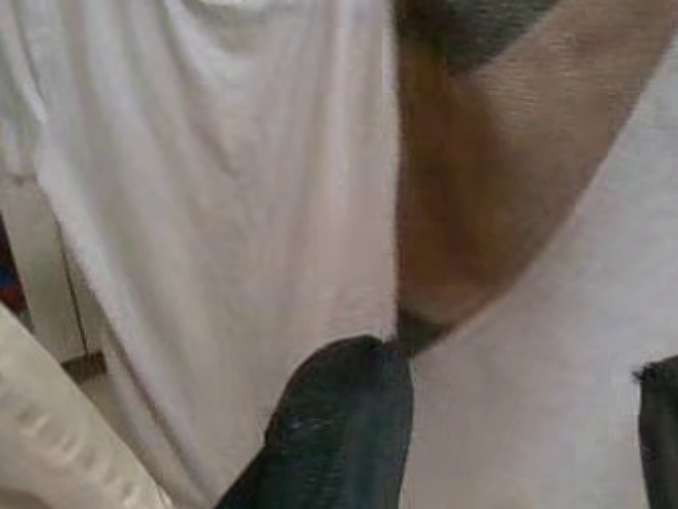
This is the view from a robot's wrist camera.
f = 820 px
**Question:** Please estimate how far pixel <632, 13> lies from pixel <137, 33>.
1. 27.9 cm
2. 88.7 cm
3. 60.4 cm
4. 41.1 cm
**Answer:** 3.

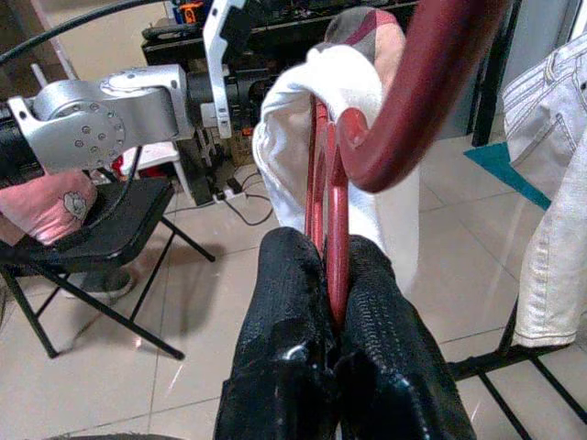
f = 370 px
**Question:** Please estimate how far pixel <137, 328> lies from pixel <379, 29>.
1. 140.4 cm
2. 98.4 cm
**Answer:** 2.

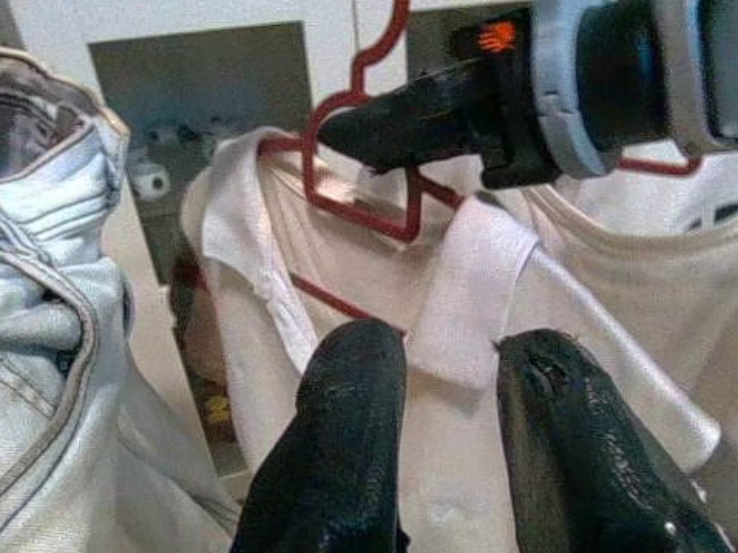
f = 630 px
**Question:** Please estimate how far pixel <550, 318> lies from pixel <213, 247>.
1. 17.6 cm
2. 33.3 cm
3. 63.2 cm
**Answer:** 1.

